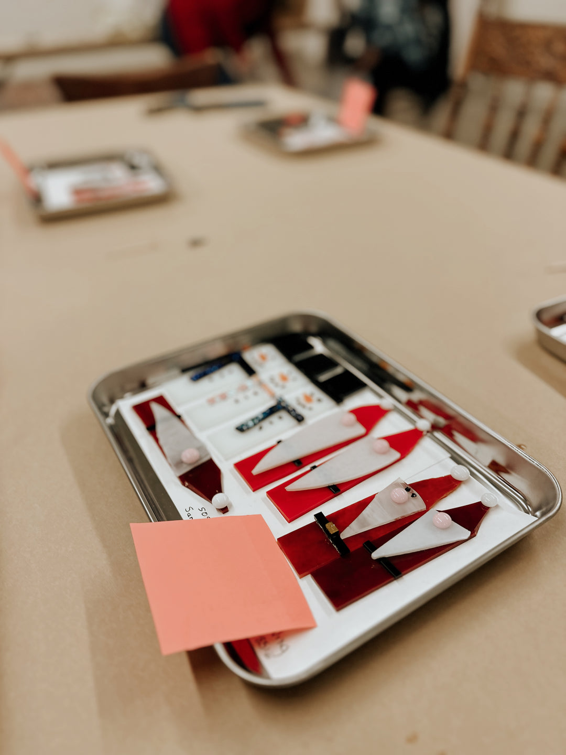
1. how wide the pink paper square near (x=217, y=581) is? Answer in mm. A rough figure will do. Just the number.
81
2. Please report the distance between the lens and the red glass piece near (x=322, y=550). Answer in mm. A rough figure will do. Just the number.
310
